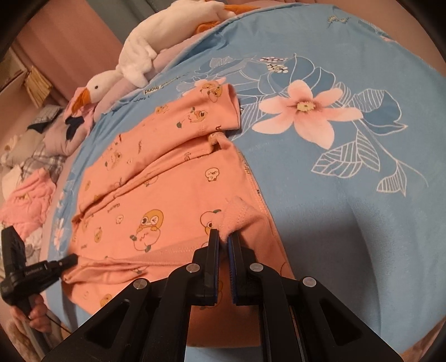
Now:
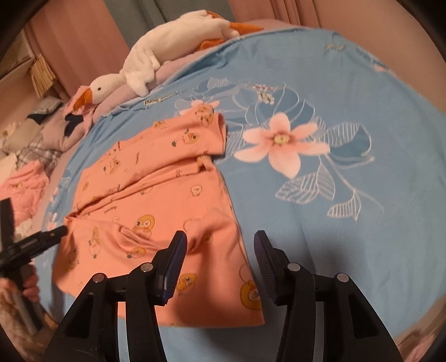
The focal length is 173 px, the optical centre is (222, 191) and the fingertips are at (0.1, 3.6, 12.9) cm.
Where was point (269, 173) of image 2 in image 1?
[299, 144]
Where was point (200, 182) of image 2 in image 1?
[215, 164]
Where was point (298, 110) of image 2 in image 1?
[317, 77]
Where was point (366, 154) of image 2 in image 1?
[398, 121]
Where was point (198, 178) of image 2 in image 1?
[212, 159]
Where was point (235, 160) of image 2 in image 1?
[255, 133]
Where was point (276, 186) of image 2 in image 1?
[311, 159]
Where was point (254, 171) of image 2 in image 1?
[280, 144]
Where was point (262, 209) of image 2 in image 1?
[298, 188]
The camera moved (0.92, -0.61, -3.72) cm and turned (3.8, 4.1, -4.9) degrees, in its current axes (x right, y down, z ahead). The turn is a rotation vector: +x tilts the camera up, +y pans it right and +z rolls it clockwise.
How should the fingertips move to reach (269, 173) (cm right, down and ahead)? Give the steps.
Match in image 1: (299, 144)
Lens distortion: too large to triangulate
Depth ≈ 17.5 cm
Right of the camera ≈ 4.9 cm
Down from the camera ≈ -1.9 cm
Offset = (right, down, depth) - fingertips = (4.9, -1.9, 17.5) - (0.1, 3.6, 12.9) = (4.8, -5.5, 4.6) cm
Between the fingers? no
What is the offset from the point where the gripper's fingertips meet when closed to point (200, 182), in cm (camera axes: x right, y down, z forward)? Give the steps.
Match in image 1: (215, 164)
Lens distortion: small
Corrected for the turn = (215, 164) rotated by (-3.8, -4.1, 4.9) degrees = (205, 175)
Shift in y = 175 - 182 = -7 px, too small to triangulate
Depth ≈ 19.1 cm
Right of the camera = (x - centre x) · depth / focal length = (200 - 222) · 19.1 / 173 = -2.4 cm
Down from the camera = (y - centre y) · depth / focal length = (182 - 191) · 19.1 / 173 = -1.0 cm
Offset = (right, down, depth) - fingertips = (-2.4, -1.0, 19.1) - (0.1, 3.6, 12.9) = (-2.5, -4.6, 6.2) cm
Between the fingers? no
